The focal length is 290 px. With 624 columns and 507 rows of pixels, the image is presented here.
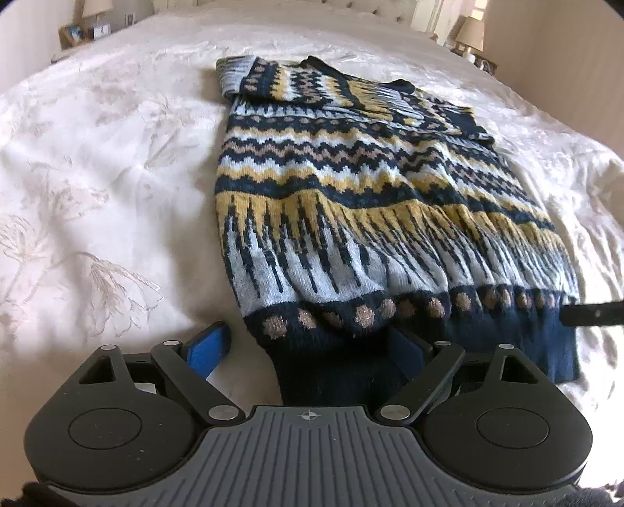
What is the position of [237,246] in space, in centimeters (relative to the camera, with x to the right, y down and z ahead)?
(-3.7, -0.7, 15.0)

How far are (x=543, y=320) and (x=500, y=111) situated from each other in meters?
0.692

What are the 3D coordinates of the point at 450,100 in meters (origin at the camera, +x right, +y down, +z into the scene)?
(0.295, -0.331, 0.484)

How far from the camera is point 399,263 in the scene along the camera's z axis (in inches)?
6.35

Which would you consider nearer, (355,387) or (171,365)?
(171,365)

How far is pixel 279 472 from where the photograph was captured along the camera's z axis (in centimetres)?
4.2

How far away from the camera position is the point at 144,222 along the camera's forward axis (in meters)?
0.156

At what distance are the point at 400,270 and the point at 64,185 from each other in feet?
0.826

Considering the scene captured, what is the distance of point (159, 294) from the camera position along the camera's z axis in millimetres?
129

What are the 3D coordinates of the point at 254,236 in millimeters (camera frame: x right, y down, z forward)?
(-29, -13, 157)

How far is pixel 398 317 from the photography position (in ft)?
0.481

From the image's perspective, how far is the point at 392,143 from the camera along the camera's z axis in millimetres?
274

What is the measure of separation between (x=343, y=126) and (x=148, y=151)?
18.9 centimetres

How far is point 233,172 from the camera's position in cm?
19.6

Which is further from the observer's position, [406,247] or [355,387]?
[406,247]

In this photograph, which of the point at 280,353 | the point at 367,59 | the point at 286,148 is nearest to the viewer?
the point at 280,353

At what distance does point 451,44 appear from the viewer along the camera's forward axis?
142.2cm

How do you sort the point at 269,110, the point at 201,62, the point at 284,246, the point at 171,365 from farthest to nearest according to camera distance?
the point at 201,62 → the point at 269,110 → the point at 284,246 → the point at 171,365

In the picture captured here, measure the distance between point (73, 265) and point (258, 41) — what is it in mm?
641

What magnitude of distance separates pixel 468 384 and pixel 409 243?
4.66 inches

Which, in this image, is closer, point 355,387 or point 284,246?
point 355,387

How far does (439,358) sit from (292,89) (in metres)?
0.331

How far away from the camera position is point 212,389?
0.068 meters
